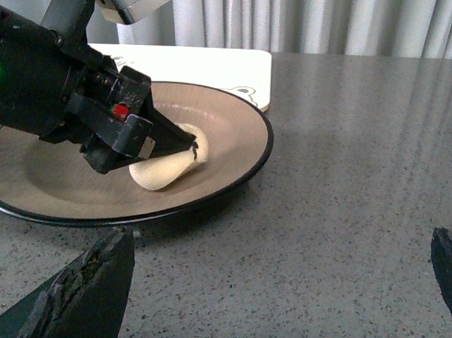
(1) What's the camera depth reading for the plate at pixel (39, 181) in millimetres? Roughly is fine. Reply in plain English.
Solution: The camera is 257 mm from the plate at pixel (39, 181).
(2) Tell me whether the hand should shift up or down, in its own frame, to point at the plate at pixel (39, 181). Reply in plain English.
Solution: In the gripper's own frame, the vertical direction toward the plate at pixel (39, 181) is down.
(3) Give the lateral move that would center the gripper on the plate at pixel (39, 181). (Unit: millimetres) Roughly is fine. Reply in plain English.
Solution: I'd say 154 mm to the left.
